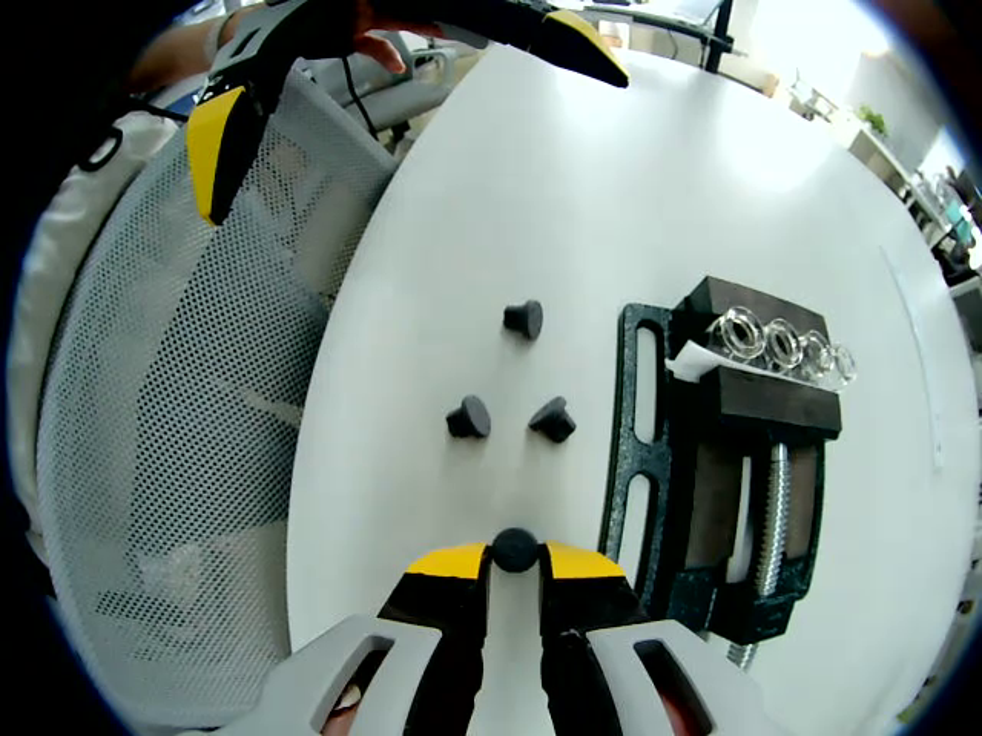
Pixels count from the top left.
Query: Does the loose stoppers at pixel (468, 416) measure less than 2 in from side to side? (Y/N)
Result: Y
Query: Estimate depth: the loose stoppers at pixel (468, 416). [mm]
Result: 132 mm
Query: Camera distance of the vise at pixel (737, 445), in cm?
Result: 11.0 cm
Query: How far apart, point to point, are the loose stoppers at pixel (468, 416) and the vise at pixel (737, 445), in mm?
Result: 115 mm
